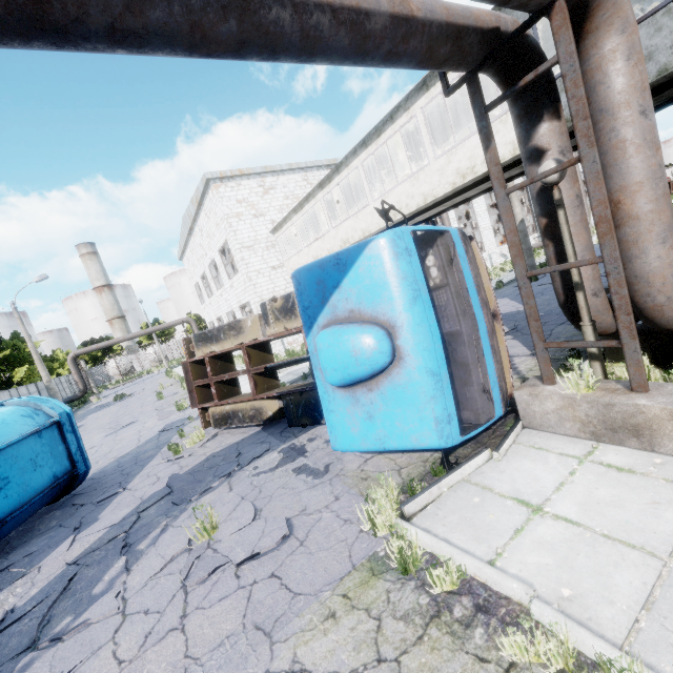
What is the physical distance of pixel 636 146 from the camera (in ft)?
12.5

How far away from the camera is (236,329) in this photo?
880 cm

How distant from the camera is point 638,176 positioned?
12.7 ft

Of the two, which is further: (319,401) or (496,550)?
(319,401)

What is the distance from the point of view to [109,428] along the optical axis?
1566cm

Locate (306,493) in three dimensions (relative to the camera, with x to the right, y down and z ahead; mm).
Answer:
(-461, 2416, 5172)

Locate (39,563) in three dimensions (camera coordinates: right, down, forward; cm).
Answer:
(-506, 386, 573)

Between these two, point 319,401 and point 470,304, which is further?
point 319,401

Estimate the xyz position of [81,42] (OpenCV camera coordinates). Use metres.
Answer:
(-1.64, -1.89, 2.16)

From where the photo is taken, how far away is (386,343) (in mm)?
4082

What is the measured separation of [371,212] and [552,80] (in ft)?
29.4

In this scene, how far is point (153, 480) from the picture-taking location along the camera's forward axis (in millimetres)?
7824

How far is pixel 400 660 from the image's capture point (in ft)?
8.36

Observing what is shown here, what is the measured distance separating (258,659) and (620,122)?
21.7ft

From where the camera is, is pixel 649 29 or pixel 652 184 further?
pixel 649 29

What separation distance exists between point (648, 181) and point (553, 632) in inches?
181

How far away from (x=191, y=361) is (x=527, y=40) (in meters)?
9.54

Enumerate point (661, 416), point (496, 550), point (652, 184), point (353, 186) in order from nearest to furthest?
point (496, 550)
point (661, 416)
point (652, 184)
point (353, 186)

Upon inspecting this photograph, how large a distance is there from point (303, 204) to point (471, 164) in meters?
9.65

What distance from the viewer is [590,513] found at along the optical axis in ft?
10.6

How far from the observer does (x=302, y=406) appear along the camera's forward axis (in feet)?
26.0

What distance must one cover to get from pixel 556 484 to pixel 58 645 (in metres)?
5.91

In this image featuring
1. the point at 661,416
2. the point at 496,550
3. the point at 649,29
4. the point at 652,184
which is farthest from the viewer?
the point at 649,29
